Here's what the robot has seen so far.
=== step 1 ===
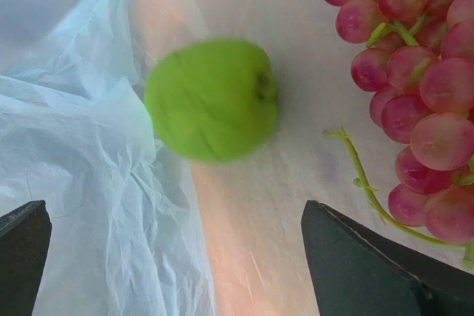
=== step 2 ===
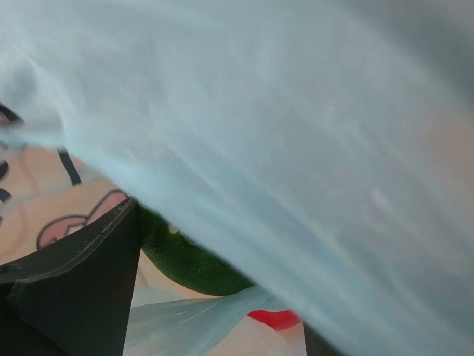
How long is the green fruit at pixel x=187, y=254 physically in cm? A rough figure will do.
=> 4 centimetres
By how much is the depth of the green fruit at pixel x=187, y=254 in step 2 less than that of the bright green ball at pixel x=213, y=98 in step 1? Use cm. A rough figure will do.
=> 10 centimetres
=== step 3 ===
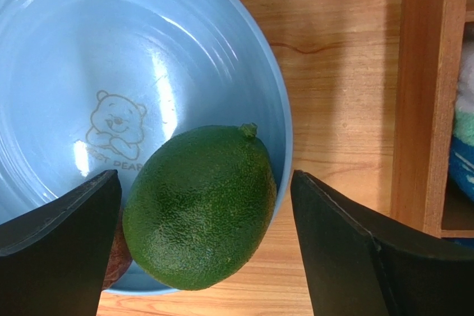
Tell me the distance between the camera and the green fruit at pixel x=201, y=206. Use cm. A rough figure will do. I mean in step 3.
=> 14 centimetres
